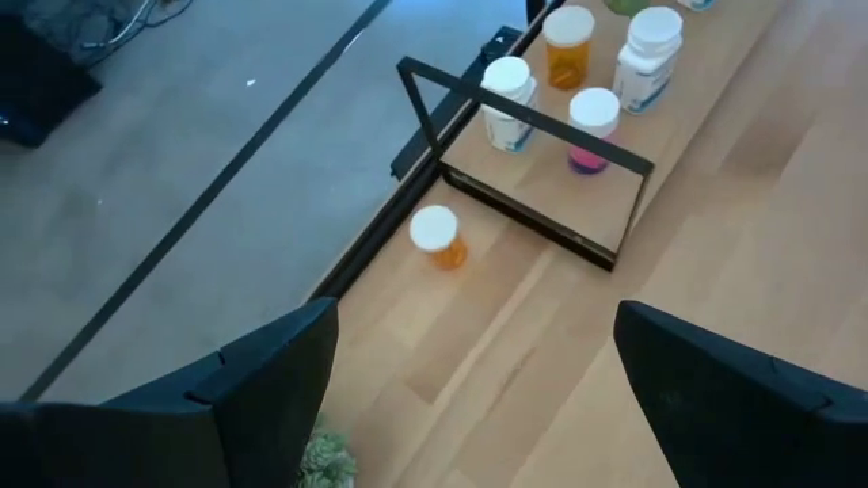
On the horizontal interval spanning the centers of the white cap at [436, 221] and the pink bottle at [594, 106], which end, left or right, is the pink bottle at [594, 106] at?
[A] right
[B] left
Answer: [A]
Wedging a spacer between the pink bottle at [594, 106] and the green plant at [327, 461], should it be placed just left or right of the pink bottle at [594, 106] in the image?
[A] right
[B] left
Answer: [B]
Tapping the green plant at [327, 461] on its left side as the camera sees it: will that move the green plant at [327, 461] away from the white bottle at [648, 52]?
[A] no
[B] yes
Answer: [A]
